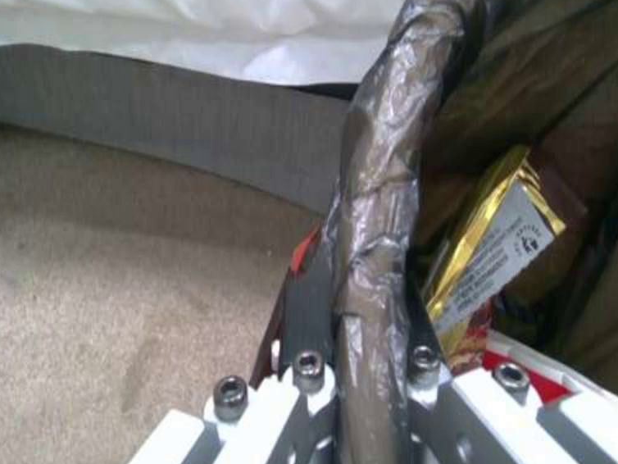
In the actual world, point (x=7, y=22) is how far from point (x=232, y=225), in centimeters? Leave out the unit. 30.0
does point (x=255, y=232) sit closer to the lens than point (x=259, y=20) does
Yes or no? No.
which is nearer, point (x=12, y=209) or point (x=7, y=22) point (x=7, y=22)
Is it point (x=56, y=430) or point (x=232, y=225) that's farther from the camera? point (x=232, y=225)
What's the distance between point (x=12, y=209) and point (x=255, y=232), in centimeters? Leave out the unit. 31.7
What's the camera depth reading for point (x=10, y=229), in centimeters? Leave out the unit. 50.1
